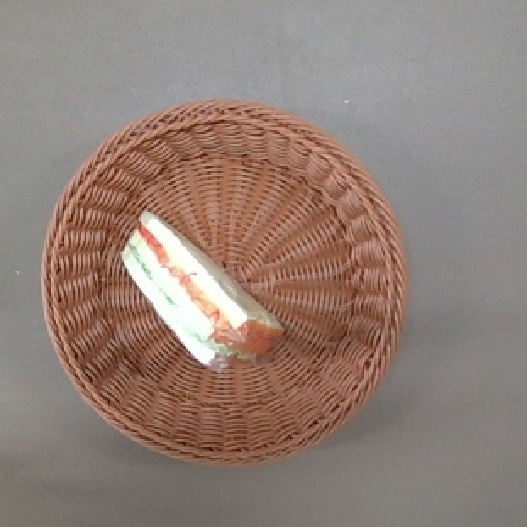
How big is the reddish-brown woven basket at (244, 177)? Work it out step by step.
Physical size ~ 29.1 cm
Edge pixels: (224, 100), (224, 463)
Apparent size = 463 - 100 = 363 px
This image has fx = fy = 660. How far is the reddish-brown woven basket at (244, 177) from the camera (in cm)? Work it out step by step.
Distance from the camera = focal length * physical size / apparent size = 660 * 29.1 / 363 = 52.9 cm
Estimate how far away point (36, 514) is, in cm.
63.8
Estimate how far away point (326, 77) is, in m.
0.537
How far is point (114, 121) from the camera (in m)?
0.550
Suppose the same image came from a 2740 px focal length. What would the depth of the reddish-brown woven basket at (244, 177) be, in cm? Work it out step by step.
Distance from the camera = focal length * physical size / apparent size = 2740 * 29.1 / 363 = 219.7 cm
